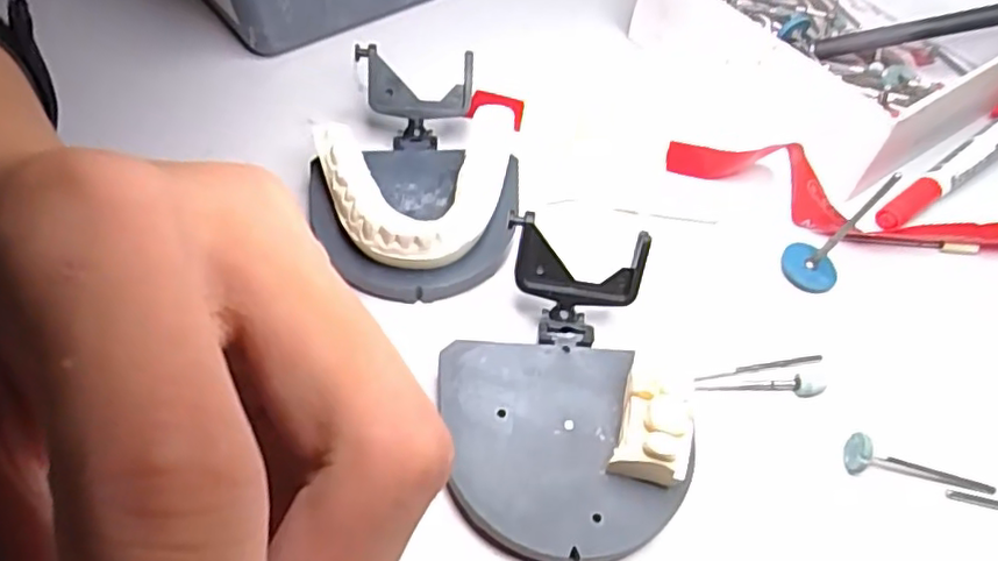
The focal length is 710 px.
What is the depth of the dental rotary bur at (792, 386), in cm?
21.4
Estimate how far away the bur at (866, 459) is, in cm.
20.0
